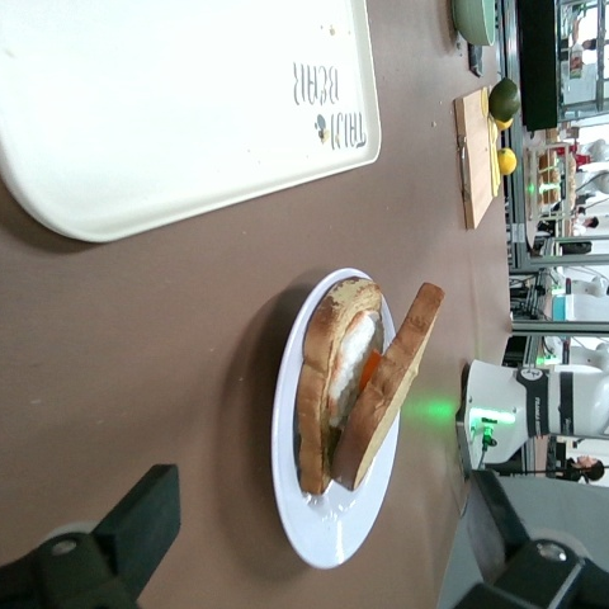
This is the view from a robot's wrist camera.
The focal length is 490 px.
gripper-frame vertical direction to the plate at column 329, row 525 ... Down.
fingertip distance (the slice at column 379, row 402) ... 15 centimetres.
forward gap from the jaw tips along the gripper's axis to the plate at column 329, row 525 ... 20 centimetres.
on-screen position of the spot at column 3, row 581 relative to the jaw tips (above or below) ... Below.
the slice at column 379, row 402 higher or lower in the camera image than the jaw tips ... Higher.
